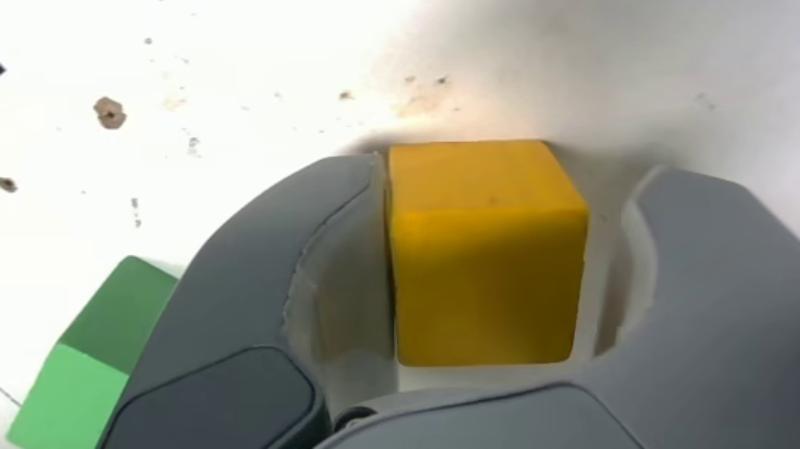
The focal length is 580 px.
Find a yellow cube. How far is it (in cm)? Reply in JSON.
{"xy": [485, 251], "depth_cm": 11.5}
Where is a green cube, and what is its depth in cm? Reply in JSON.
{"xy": [90, 363], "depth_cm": 13.5}
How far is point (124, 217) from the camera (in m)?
0.162
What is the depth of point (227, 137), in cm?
15.1
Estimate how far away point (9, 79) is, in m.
0.145
